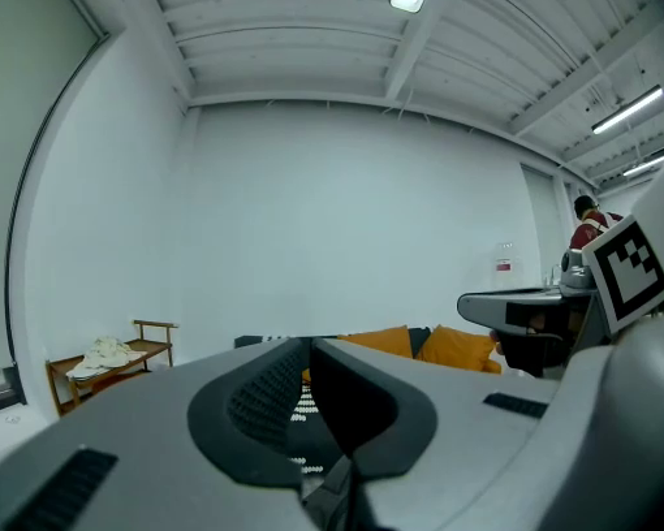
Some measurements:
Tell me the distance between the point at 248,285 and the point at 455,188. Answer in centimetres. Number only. 258
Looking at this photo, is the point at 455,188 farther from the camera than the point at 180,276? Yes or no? Yes
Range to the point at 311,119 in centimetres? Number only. 188
